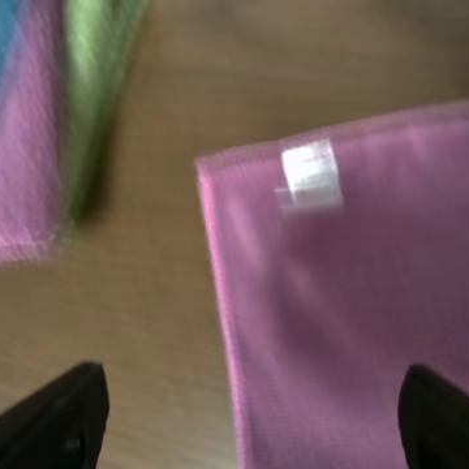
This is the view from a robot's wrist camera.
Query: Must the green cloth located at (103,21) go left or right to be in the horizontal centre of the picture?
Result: right
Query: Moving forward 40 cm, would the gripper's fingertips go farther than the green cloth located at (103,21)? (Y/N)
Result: Y
